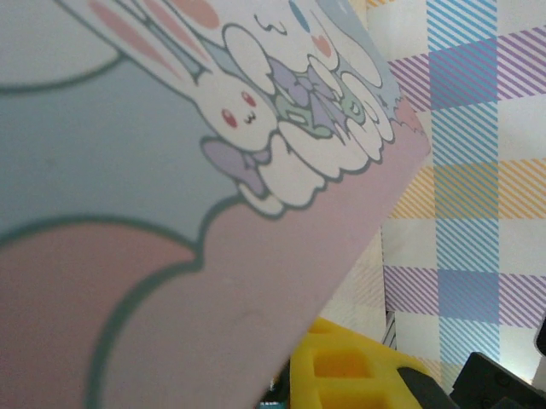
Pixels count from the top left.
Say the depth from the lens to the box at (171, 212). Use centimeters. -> I'd estimate 5.1 centimeters.
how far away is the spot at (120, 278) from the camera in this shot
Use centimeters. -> 4.3 centimeters, roughly.
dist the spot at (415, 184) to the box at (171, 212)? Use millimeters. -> That's roughly 573 millimeters.
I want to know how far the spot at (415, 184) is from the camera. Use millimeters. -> The depth is 560 millimeters.
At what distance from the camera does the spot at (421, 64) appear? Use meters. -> Looks like 0.521 meters.
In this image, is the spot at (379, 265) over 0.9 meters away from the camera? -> No.
